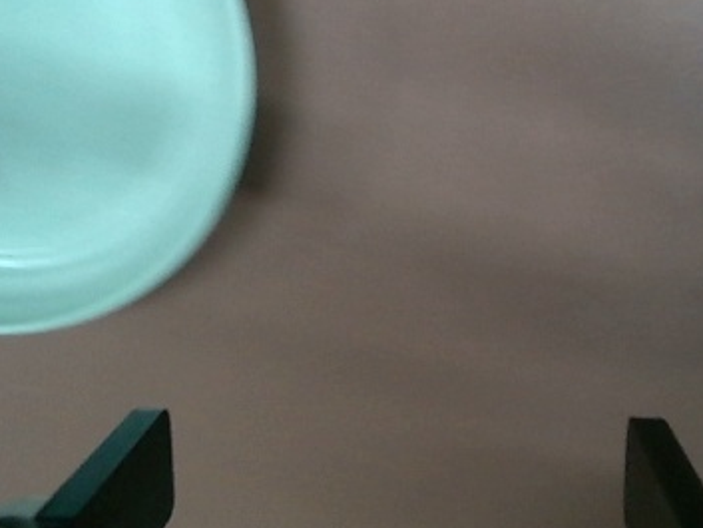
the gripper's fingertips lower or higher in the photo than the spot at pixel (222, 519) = higher
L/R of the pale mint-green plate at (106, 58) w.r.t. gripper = left
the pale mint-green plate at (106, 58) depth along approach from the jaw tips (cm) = 11.3
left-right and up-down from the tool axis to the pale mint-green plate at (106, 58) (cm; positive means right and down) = -11.0, -9.1
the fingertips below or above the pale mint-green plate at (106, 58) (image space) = below
